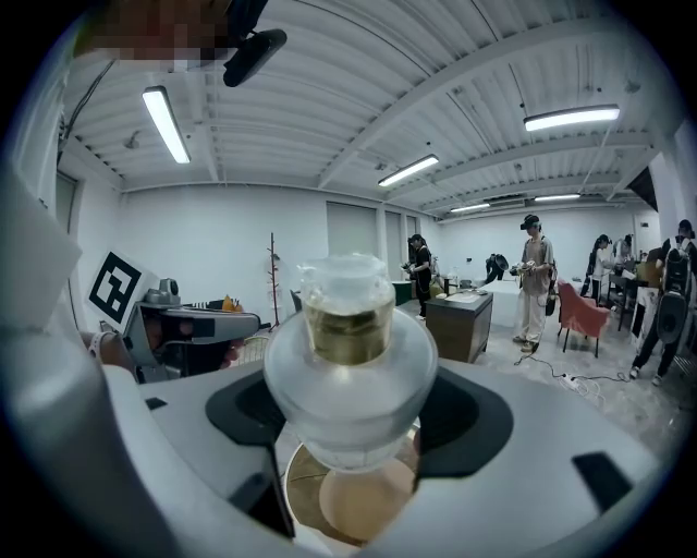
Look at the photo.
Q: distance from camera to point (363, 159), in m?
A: 2.472 m.
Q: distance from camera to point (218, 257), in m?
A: 2.354 m.
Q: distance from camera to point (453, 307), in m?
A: 1.272 m.
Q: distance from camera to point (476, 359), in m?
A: 1.501 m.
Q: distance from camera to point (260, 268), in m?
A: 2.762 m.
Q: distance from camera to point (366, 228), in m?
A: 4.252 m.
